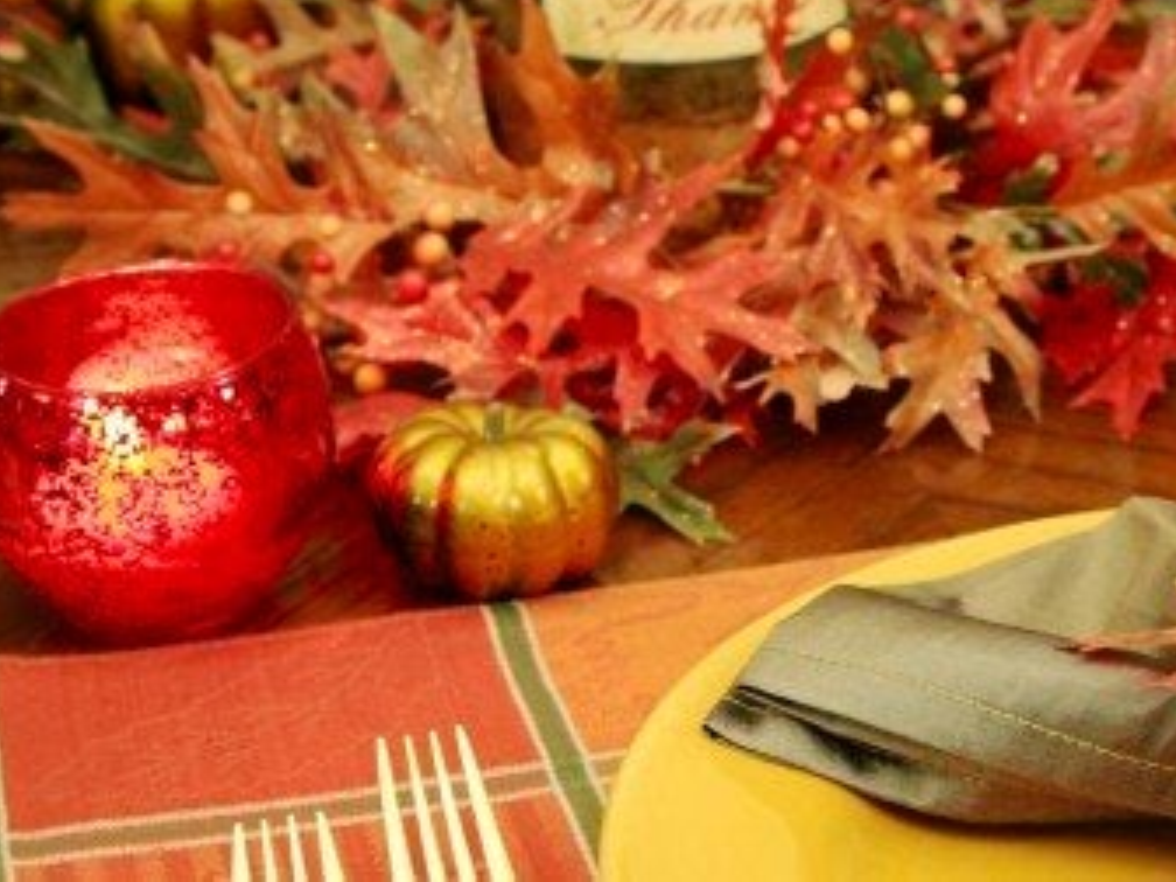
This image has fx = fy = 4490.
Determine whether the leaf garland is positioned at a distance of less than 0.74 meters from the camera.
Nope.
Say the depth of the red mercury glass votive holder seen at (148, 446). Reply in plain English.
Close to 1.042 meters.
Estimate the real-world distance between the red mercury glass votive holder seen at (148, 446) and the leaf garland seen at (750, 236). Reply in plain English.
About 0.197 meters, straight-line.
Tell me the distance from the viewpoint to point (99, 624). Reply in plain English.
Approximately 1.062 meters.
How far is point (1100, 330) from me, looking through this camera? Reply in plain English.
Around 1.199 meters.
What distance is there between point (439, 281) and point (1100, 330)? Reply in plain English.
~0.176 meters
